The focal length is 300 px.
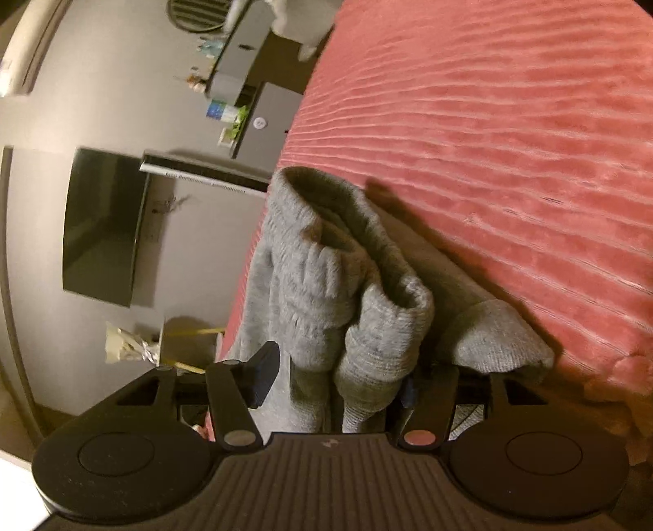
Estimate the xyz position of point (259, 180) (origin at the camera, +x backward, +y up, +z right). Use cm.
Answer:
(-160.7, 53.0, -40.0)

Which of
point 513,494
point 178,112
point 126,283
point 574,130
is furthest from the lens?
point 126,283

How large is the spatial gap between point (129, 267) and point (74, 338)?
950mm

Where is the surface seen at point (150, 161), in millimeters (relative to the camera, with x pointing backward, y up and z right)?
(-1336, 611, -965)

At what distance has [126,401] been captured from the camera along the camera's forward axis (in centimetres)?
6.4

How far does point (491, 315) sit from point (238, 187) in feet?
5.44

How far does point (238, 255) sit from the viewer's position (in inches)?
79.11

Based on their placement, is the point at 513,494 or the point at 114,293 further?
the point at 114,293

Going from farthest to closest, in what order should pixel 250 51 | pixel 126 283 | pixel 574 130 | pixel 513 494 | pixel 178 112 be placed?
pixel 126 283 > pixel 178 112 > pixel 250 51 > pixel 574 130 > pixel 513 494

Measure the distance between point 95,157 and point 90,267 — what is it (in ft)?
2.39

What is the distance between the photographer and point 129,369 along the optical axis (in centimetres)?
206.4

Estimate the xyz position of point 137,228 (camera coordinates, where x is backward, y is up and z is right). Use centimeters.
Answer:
(-162.5, 29.4, -122.2)

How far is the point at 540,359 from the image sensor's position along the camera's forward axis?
2.94 inches

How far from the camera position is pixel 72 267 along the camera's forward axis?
1518 mm

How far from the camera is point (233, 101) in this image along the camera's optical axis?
4.525ft

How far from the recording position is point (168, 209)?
1.74 metres

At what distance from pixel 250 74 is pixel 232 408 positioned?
161.5cm

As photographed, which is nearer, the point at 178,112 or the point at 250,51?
the point at 250,51

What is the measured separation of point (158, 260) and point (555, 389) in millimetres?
2169

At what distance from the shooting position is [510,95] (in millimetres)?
104

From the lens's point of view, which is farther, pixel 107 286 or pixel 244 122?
pixel 107 286

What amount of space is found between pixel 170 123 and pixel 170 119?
0.03 m

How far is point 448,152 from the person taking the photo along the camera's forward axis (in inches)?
5.51
